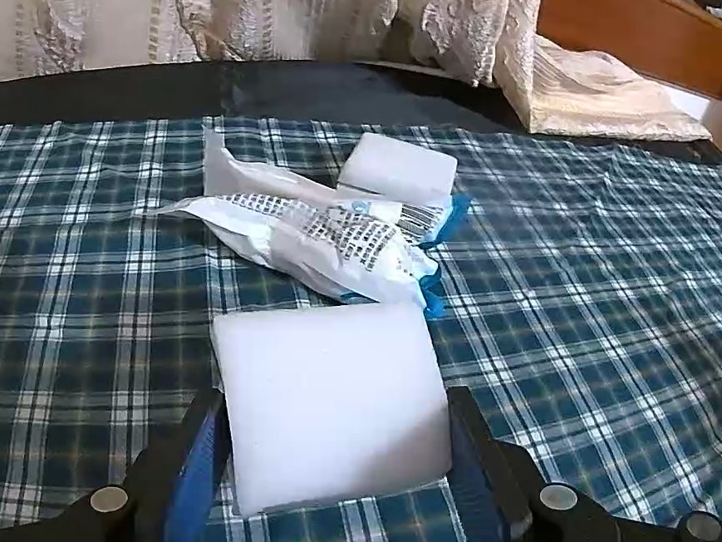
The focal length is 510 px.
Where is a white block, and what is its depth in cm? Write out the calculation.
Position in the image: (336, 396)
Edges: (229, 415), (443, 385)
Apparent size = sqrt((443 - 229)**2 + (415 - 385)**2) = 216 px
Physical size ~ 4.8 cm
Distance from the camera = focal length * physical size / apparent size = 510 * 4.8 / 216 = 11.3 cm
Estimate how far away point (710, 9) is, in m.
0.529
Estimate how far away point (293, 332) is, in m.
0.115
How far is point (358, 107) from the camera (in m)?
0.387
